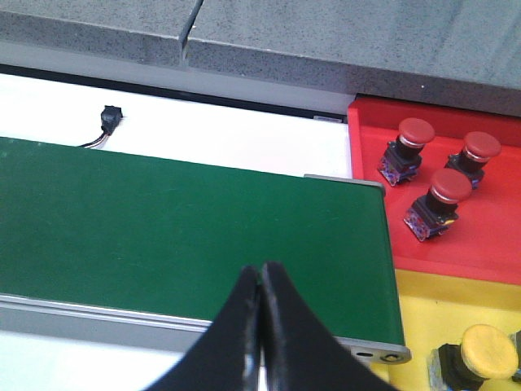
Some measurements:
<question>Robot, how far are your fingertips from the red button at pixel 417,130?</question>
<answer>Around 14.3 inches.</answer>
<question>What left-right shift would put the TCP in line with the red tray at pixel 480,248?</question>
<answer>Right by 9.0 inches.</answer>
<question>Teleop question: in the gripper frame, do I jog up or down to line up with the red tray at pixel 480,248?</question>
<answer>Down.</answer>
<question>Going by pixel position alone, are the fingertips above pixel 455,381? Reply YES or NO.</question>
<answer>YES.</answer>
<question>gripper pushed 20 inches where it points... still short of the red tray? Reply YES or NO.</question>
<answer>NO.</answer>
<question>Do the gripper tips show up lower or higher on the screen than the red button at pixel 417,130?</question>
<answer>Lower.</answer>
